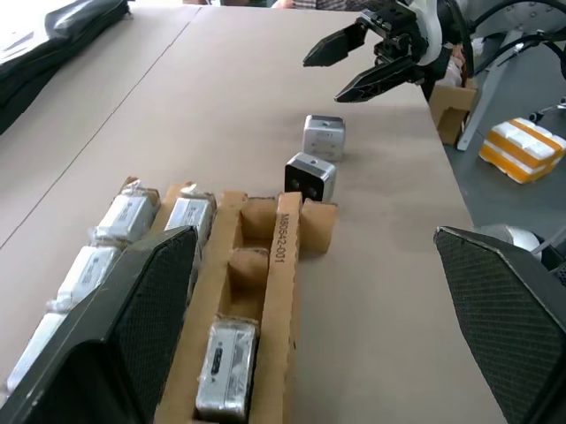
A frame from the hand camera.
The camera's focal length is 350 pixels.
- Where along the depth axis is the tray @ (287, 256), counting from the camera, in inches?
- It's about 8.8 in away.
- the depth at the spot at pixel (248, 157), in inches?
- About 13.9 in.
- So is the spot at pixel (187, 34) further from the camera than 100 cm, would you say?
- nope
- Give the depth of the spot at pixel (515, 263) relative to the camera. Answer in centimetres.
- Estimated at 7.1 cm.
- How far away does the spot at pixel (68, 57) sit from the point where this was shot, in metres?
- 0.502 m from the camera.
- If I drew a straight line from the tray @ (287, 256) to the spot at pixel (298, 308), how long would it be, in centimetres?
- Roughly 3.5 cm in a straight line.
